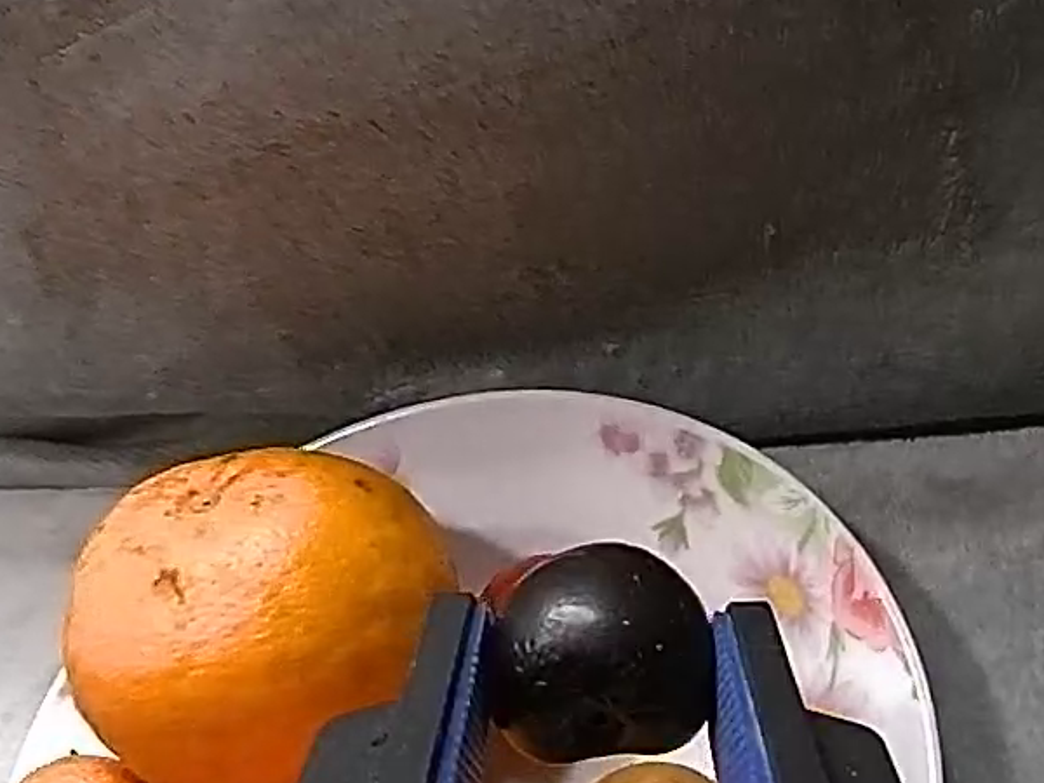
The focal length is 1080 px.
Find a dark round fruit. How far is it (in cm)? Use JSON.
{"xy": [602, 662], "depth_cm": 11.2}
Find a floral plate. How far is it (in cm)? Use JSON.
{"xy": [515, 474], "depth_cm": 21.3}
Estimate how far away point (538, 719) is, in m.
0.12
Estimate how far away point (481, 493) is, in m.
0.21
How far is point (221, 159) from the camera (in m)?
0.19
